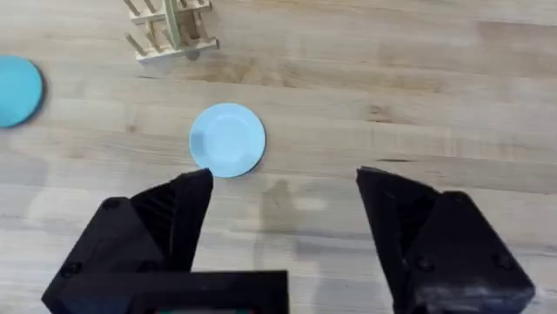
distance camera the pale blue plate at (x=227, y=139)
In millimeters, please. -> Maybe 484 mm.
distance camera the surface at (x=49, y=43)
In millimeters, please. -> Maybe 509 mm.
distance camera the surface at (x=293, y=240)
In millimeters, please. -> Maybe 468 mm.
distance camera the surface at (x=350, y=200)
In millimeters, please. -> Maybe 476 mm.
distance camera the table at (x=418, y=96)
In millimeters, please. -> Maybe 499 mm.
